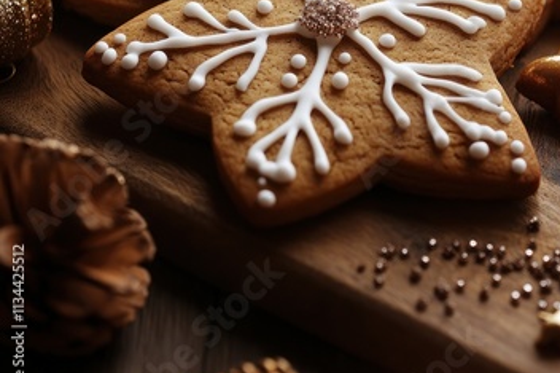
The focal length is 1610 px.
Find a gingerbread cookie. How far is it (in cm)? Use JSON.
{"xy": [333, 61], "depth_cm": 33.3}
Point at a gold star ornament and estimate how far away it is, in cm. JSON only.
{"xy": [557, 330], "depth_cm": 30.2}
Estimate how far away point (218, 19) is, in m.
0.339
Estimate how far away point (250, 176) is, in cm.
31.7
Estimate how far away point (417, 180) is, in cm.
32.4
